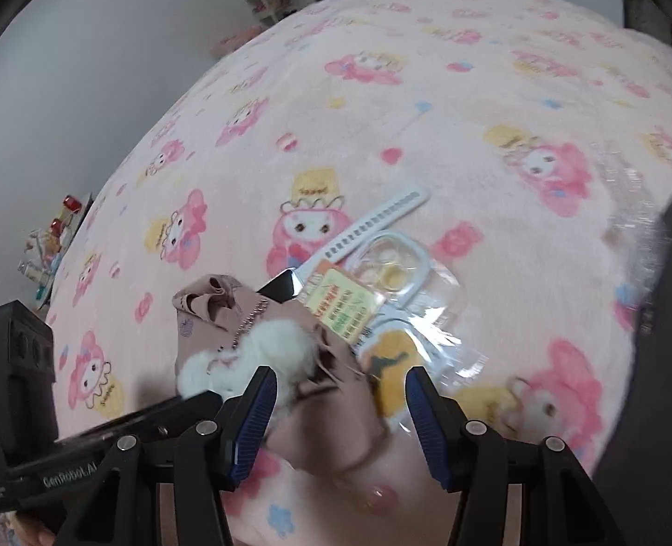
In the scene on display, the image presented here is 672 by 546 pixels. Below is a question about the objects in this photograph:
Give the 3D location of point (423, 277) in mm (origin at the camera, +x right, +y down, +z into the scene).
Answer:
(53, 2, 168)

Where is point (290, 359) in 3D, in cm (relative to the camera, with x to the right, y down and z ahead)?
(-2.3, 4.3, 13.8)

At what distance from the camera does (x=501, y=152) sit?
189 millimetres

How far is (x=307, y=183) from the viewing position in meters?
0.230

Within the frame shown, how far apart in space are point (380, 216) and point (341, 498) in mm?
182

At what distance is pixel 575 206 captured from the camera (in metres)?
0.151

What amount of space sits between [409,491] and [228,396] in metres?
0.111

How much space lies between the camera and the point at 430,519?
4.07 inches

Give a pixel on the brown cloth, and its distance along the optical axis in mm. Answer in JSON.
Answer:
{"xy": [316, 398], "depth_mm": 135}

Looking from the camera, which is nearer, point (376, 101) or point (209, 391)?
point (209, 391)

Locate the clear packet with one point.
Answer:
(405, 314)

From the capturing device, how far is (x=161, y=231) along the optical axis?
27.6 centimetres

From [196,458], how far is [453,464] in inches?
2.77

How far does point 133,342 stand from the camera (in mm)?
224

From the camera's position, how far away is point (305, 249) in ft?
0.682

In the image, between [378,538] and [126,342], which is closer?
[378,538]

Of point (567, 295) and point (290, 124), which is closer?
point (567, 295)

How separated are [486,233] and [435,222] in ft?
0.114

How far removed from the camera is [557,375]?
4.50 inches
